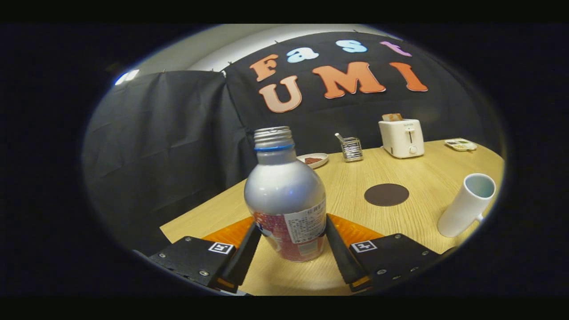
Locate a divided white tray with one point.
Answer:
(461, 144)

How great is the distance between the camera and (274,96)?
1023 mm

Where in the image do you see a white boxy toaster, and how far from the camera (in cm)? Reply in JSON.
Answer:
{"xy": [402, 138], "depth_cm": 38.7}

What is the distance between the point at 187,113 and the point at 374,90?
1.323 metres

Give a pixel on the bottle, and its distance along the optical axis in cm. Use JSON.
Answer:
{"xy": [285, 200], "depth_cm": 9.6}

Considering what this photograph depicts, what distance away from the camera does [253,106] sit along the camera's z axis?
1.168 m

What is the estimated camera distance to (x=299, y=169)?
10.6cm

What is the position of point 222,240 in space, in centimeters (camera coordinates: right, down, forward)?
(-5.0, 6.6, 9.1)

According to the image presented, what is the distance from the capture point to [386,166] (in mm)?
407

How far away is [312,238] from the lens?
0.114 meters

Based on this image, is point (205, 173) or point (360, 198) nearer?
point (360, 198)

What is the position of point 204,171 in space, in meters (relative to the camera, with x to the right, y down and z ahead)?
(-0.646, 0.047, 0.996)

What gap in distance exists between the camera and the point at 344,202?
0.990 ft

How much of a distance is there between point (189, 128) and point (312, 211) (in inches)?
46.20

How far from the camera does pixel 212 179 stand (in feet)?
3.434

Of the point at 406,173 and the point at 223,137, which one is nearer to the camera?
the point at 406,173

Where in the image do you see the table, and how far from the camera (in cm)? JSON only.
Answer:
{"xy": [355, 178], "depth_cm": 40.7}

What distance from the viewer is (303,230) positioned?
106 mm

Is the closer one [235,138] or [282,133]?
[282,133]

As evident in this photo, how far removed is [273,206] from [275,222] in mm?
17

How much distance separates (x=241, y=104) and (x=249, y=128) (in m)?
0.282

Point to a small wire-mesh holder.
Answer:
(351, 149)

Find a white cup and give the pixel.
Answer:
[466, 204]
